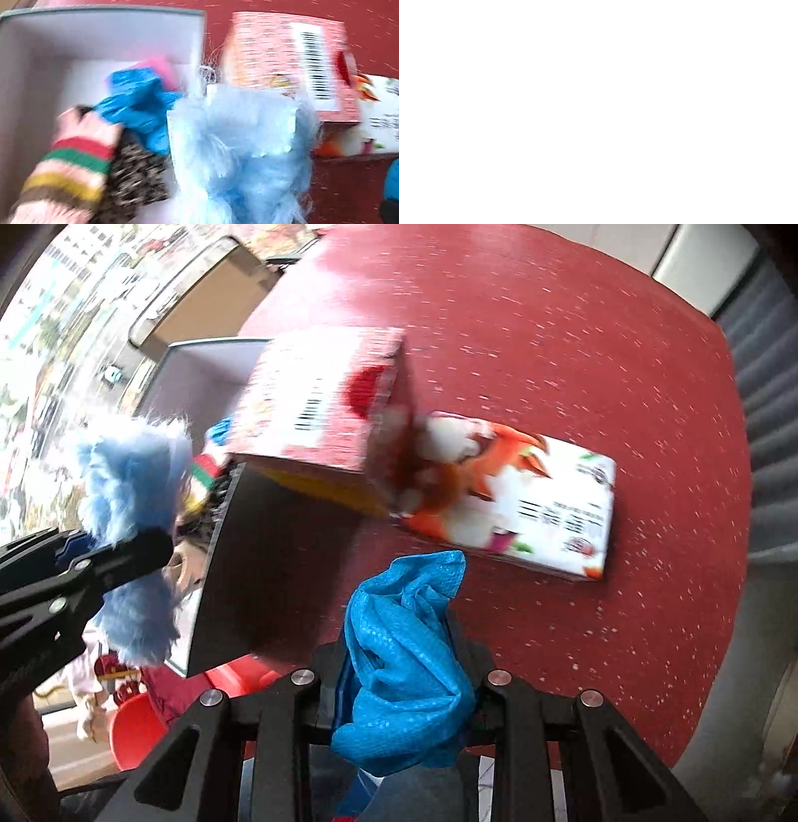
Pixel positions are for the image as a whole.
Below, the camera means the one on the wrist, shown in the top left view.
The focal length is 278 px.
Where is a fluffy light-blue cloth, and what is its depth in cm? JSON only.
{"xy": [238, 179], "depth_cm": 8.5}
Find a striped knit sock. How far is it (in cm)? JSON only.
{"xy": [63, 188], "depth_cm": 19.9}
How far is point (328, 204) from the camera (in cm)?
31.0
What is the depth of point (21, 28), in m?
0.187
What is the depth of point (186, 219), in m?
0.087
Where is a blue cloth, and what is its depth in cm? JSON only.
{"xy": [140, 104], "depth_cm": 22.1}
